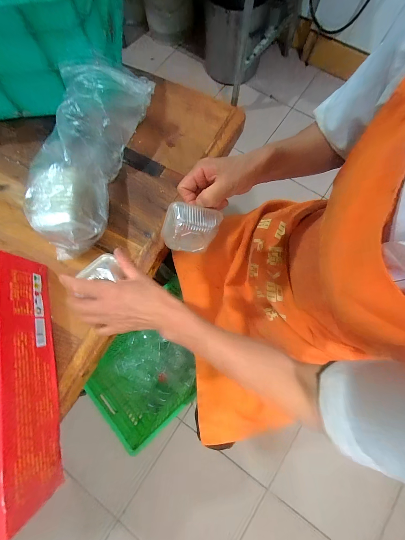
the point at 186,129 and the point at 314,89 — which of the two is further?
the point at 314,89

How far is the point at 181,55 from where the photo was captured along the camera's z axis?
1.42m

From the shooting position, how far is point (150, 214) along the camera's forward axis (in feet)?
1.25

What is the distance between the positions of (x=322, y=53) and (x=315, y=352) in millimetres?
1584

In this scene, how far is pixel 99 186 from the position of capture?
35.1 centimetres

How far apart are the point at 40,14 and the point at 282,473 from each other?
1.38 meters

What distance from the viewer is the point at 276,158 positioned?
0.30 meters

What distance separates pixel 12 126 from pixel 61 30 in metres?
0.22

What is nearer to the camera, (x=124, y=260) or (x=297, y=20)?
(x=124, y=260)

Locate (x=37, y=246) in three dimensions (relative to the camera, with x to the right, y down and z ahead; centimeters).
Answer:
(-28.6, -4.1, 38.0)

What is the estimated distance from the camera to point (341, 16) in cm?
102.6

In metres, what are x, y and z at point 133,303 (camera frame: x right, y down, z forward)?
(-0.084, 0.041, 0.266)

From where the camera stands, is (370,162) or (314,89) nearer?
(370,162)

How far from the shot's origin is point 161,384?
0.82 m

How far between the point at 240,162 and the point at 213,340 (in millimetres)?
217

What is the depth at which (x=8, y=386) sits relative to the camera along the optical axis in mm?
260

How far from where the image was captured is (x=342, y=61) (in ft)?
3.97

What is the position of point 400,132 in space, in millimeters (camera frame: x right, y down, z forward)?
(164, -115, 182)

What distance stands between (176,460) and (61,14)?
1328 mm

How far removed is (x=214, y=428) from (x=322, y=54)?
1774 mm

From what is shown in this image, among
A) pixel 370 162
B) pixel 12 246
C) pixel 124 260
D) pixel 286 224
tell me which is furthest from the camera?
pixel 286 224

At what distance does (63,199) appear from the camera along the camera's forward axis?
0.995ft

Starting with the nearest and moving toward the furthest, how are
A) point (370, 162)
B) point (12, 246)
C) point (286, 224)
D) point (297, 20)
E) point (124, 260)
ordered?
point (370, 162) < point (124, 260) < point (12, 246) < point (286, 224) < point (297, 20)
